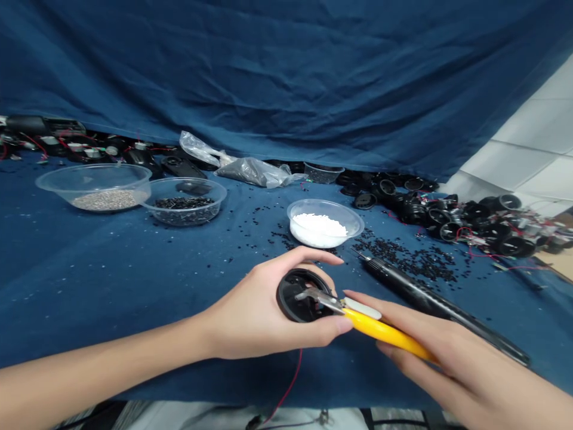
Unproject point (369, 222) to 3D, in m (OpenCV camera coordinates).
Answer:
(0.197, 0.024, 0.450)

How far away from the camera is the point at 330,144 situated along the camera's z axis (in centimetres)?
59.8

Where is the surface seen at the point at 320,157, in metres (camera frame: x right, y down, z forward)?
(0.110, -0.247, 0.615)

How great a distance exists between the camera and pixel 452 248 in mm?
410

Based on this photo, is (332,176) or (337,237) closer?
(337,237)

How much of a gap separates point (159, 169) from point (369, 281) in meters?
0.56

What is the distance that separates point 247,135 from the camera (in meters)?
0.56

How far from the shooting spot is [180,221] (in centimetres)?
32.5

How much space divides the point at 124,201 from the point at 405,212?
0.60 metres

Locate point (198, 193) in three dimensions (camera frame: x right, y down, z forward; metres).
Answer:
(-0.197, -0.065, 0.433)

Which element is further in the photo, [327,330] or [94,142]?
[94,142]

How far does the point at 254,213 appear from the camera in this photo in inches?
16.10

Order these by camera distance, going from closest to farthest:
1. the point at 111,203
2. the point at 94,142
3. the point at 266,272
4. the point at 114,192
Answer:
the point at 266,272, the point at 111,203, the point at 114,192, the point at 94,142

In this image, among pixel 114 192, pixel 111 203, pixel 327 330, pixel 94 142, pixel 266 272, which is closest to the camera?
pixel 327 330

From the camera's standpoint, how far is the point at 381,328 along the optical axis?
0.15 m

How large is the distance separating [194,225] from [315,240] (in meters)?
0.21

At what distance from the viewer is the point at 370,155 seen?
2.012 feet

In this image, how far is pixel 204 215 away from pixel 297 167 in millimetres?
393

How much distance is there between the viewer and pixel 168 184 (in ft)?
1.41

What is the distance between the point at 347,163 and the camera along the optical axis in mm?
626

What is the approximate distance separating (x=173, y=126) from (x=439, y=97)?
700 mm

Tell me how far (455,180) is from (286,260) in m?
0.80

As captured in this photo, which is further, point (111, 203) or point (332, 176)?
point (332, 176)
